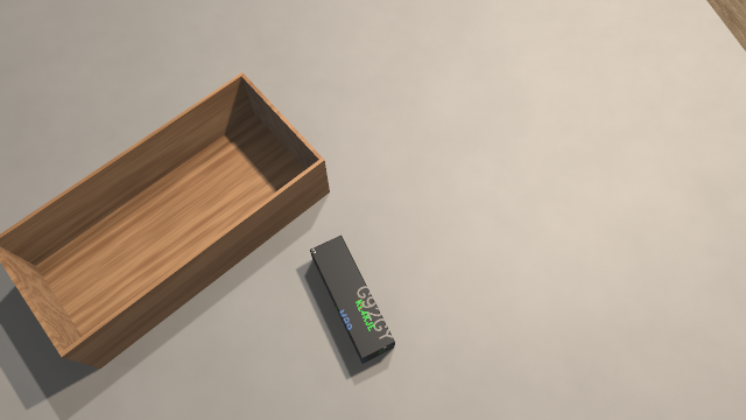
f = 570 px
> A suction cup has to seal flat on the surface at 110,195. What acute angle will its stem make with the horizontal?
About 0°.
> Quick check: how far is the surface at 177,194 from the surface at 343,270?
About 181 millimeters.
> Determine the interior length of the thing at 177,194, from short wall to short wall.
About 244 millimeters.
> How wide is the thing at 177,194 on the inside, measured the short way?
About 112 millimeters.
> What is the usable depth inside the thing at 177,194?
About 63 millimeters.
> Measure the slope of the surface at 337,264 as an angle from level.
About 0°.
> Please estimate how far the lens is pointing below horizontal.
About 67°.
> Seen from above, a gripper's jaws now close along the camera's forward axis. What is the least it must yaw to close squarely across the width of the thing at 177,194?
About 41°.
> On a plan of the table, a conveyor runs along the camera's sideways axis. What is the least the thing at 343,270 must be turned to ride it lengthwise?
About 64°.
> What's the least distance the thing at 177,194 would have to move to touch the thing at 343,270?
About 42 millimeters.
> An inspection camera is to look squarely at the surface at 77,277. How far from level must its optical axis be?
About 90°.
